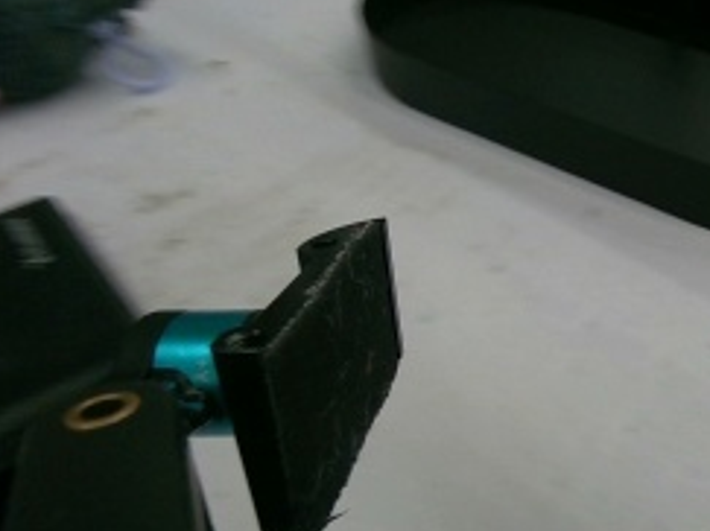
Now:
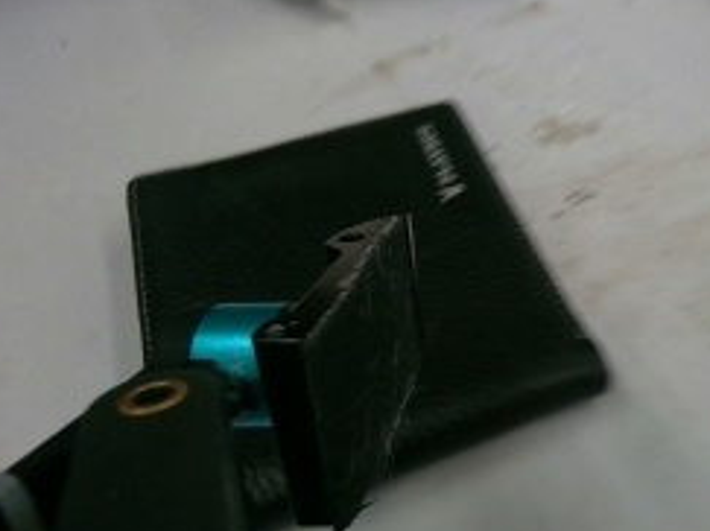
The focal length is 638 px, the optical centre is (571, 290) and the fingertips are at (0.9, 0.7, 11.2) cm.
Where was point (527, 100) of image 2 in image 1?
[130, 183]
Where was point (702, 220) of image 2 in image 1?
[277, 238]
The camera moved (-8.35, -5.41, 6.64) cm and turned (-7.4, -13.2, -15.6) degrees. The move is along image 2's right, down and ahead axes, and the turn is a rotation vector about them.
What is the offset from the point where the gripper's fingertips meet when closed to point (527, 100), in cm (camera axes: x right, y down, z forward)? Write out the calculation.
Same point in image 1: (130, 183)
Lens distortion: small
Without the rotation = (130, 183) rotated by (7.4, 13.2, 15.6) degrees = (357, 25)
Shift in x = 357 - 527 = -170 px
Pixels from centre = 357 - 571 = -214 px
Depth = (focal length * move right - pixels from centre * move ahead) / shift = (638 * (-8.35) - (-214) * 6.64) / (-170) = (-5327.3 - (-1420.96)) / (-170) = -3906.34 / (-170) = 23.0 cm
Right of the camera = (x - centre x) * depth / focal length = (527 - 571) * 23.0 / 638 = -1.6 cm
Down from the camera = (y - centre y) * depth / focal length = (100 - 290) * 23.0 / 638 = -6.8 cm
From the fingertips = (right, down, depth) - fingertips = (-1.6, -6.8, 23.0) - (0.9, 0.7, 11.2) = (-2.5, -7.5, 11.8) cm
Would the fingertips close on that exact spot? no
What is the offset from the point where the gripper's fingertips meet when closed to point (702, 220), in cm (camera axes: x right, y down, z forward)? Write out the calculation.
Same point in image 1: (277, 238)
Lens distortion: small
Without the rotation = (277, 238) rotated by (7.4, 13.2, 15.6) degrees = (468, 106)
Shift in x = 468 - 702 = -234 px
Pixels from centre = 468 - 571 = -103 px
Depth = (focal length * move right - pixels from centre * move ahead) / shift = (638 * (-8.35) - (-103) * 6.64) / (-234) = (-5327.3 - (-683.92)) / (-234) = -4643.38 / (-234) = 19.8 cm
Right of the camera = (x - centre x) * depth / focal length = (702 - 571) * 19.8 / 638 = 4.1 cm
Down from the camera = (y - centre y) * depth / focal length = (220 - 290) * 19.8 / 638 = -2.2 cm
From the fingertips = (right, down, depth) - fingertips = (4.1, -2.2, 19.8) - (0.9, 0.7, 11.2) = (3.2, -2.9, 8.6) cm
Would the fingertips close on that exact spot? no
